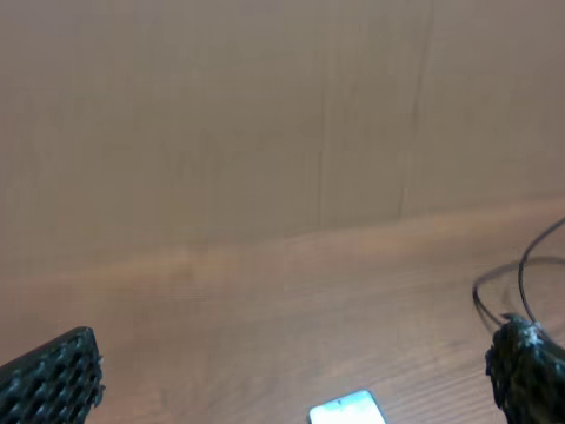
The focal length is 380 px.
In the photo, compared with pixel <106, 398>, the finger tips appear higher.
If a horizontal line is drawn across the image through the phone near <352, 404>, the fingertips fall above it.
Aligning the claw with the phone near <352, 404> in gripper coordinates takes 74 millimetres right and 299 millimetres down.
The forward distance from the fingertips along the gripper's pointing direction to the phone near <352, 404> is 211 millimetres.
